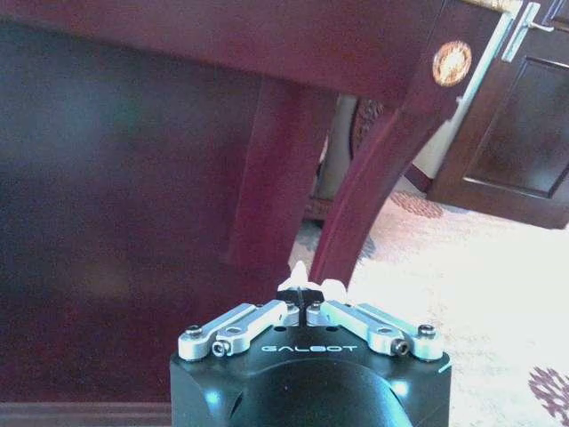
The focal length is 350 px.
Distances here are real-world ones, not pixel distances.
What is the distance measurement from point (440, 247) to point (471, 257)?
0.150 metres

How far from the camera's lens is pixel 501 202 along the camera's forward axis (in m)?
1.980

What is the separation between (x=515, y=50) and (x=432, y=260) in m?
1.056

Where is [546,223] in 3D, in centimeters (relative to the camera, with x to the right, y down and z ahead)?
(157.2, 4.9, 203.8)

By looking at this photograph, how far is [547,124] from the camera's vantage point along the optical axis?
175.4 centimetres

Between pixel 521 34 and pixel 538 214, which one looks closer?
pixel 521 34

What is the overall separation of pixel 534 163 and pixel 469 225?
489 mm

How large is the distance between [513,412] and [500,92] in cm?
146.5

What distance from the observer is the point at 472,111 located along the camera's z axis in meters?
1.749

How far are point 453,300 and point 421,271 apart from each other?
0.518ft

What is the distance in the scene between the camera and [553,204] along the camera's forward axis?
1.975m

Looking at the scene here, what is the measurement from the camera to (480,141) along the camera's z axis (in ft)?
5.956

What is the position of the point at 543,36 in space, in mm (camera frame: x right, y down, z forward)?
(1195, -812, 1570)

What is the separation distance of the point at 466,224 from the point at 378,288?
0.893 meters

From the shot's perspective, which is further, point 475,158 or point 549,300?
point 475,158

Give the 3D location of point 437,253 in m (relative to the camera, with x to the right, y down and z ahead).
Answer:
(0.701, 0.171, 1.543)

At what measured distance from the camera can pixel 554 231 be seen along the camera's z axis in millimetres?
2043

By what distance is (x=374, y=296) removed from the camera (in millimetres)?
1219

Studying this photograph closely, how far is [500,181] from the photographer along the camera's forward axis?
6.296 ft

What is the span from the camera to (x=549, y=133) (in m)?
1.776

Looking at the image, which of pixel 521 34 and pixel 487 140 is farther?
pixel 487 140
